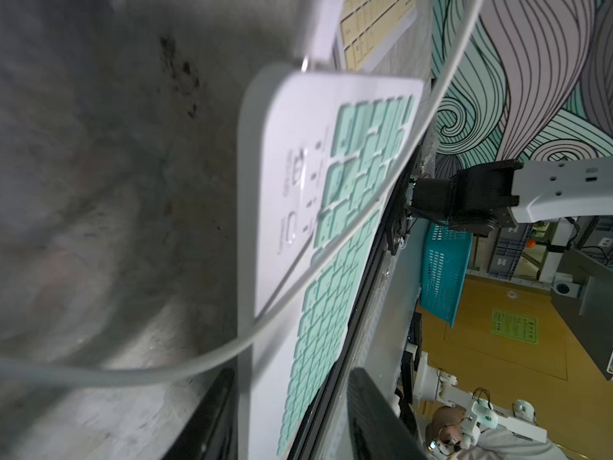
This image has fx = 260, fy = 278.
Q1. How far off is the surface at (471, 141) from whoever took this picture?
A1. 66.6cm.

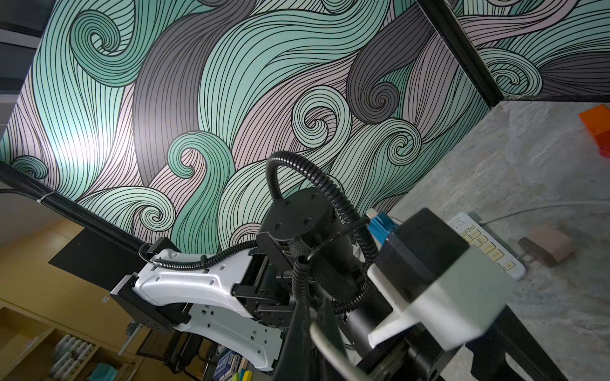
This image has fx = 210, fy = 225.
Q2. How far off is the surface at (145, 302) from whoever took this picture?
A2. 32.2cm.

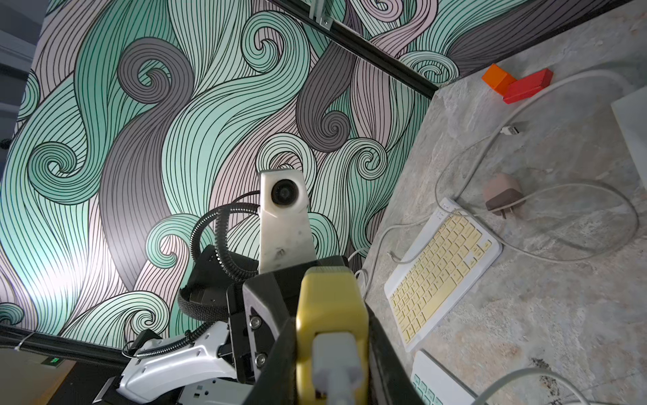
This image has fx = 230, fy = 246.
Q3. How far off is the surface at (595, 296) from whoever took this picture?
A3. 21.7cm.

